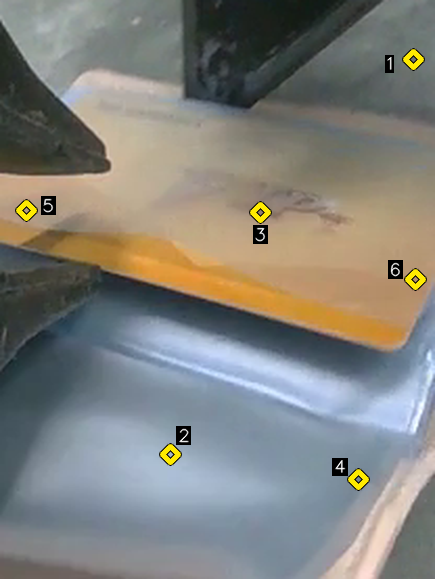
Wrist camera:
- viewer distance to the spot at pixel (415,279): 15.1 centimetres
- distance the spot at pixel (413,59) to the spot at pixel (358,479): 11.3 centimetres
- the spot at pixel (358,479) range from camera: 13.1 centimetres
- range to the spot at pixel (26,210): 16.5 centimetres
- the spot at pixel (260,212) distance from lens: 16.5 centimetres
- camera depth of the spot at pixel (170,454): 13.3 centimetres
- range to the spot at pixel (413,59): 20.7 centimetres
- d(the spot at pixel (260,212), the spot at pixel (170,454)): 5.2 centimetres
